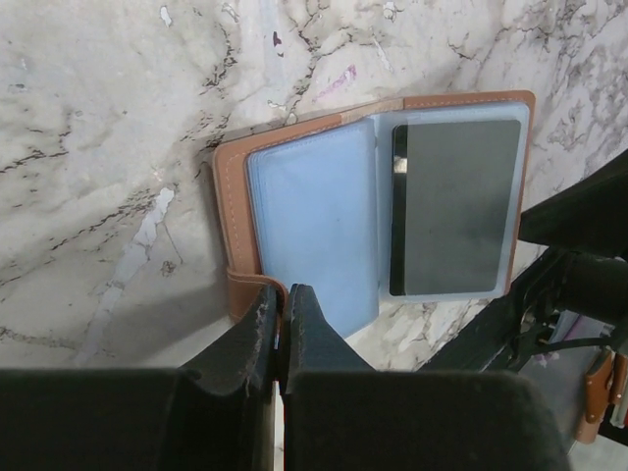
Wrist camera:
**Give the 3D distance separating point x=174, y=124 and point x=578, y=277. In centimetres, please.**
41.5cm

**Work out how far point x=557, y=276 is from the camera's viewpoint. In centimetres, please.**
41.1cm

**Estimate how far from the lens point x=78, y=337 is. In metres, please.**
0.124m

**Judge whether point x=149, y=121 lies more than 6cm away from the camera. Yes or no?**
yes

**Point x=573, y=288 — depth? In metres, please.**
0.411m

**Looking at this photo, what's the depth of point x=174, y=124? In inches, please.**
5.0in

